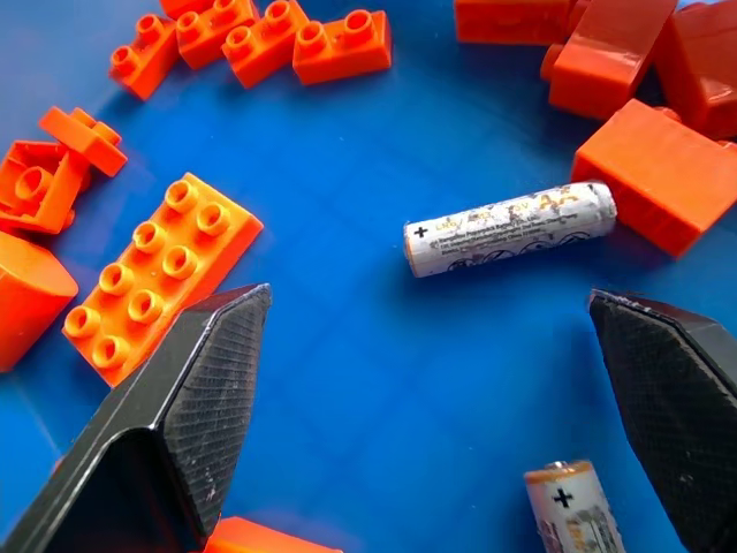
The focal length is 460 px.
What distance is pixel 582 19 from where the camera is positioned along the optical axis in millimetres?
111

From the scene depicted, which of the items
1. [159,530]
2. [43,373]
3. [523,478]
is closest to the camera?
[159,530]

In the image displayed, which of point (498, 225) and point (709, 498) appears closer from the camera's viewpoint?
point (709, 498)

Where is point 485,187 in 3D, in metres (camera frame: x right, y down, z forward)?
(0.032, -0.023, 0.120)

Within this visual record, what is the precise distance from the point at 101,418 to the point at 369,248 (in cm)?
8.1

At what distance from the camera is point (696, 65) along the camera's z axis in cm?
10.0

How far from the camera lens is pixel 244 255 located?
0.441 ft

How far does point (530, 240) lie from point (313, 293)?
5.7cm

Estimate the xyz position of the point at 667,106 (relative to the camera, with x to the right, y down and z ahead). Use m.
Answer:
(0.076, -0.042, 0.112)

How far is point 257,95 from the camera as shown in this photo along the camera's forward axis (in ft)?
0.52

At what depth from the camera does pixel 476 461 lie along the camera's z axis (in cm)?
9.8

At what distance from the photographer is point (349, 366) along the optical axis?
0.11 meters

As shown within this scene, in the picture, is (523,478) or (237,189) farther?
(237,189)

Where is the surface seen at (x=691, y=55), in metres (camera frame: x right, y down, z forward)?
(0.073, -0.049, 0.101)

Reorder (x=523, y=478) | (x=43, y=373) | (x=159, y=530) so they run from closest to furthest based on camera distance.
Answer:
(x=159, y=530) → (x=523, y=478) → (x=43, y=373)

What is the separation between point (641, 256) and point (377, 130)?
0.260ft

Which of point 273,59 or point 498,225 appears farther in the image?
point 273,59

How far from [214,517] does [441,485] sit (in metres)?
0.05

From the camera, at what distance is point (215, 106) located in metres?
0.16

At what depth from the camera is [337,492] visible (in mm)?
103

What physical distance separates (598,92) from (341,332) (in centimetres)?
8.7

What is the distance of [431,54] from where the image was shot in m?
0.14

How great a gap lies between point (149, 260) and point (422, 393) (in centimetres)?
8.5
